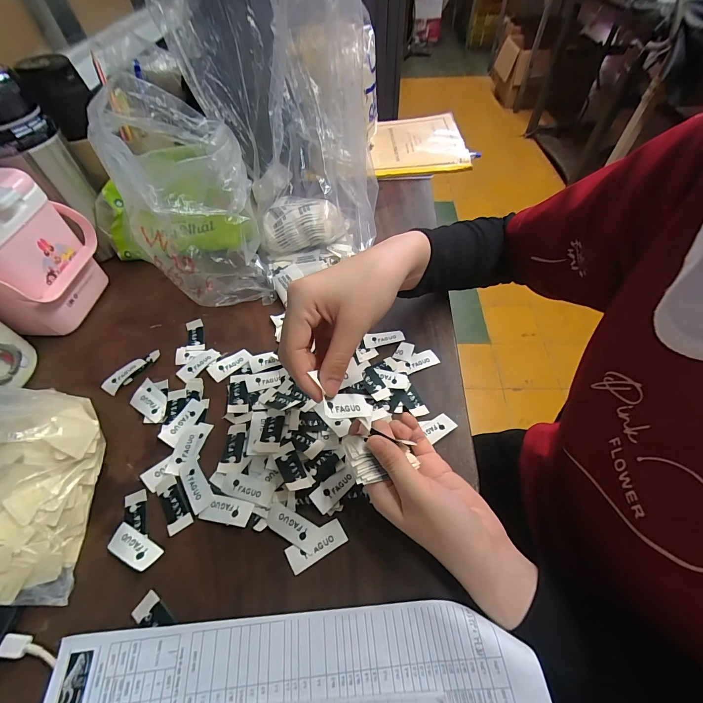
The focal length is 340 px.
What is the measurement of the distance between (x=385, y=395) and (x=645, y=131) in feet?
5.383

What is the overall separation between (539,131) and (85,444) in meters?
2.579

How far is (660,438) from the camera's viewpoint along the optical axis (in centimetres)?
22.4

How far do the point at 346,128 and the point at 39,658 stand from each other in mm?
682

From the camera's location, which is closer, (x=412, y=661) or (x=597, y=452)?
(x=412, y=661)

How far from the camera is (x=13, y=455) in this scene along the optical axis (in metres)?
0.274

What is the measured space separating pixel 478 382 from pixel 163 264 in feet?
3.412

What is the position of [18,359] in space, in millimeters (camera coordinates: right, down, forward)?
(-348, 8, 352)

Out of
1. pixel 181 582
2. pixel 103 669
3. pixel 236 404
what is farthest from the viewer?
pixel 236 404

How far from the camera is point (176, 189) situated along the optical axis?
28.2cm

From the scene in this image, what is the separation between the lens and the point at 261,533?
0.893ft

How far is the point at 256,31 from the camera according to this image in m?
0.367

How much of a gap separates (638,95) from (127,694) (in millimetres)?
2150

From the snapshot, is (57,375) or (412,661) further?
(57,375)

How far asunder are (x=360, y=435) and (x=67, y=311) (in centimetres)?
37.9

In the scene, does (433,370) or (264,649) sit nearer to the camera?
(264,649)

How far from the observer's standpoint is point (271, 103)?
0.394 meters

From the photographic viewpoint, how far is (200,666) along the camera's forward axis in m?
0.215

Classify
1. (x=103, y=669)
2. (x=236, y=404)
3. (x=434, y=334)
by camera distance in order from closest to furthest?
(x=103, y=669) → (x=236, y=404) → (x=434, y=334)

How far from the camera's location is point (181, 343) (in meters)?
0.393

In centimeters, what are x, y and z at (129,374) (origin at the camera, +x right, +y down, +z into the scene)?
(-24.0, 2.5, 36.4)

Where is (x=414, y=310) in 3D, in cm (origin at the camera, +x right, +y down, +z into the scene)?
(7.7, -4.9, 40.9)

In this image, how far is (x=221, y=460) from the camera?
0.309 m
